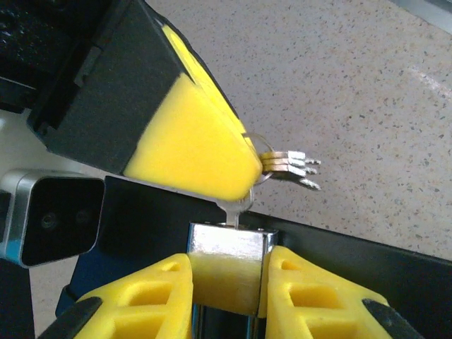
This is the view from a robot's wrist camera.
Which one, up or down in the camera frame, makes the tool point straight at the padlock at pixel <227, 243>? -> Up, in its own frame.
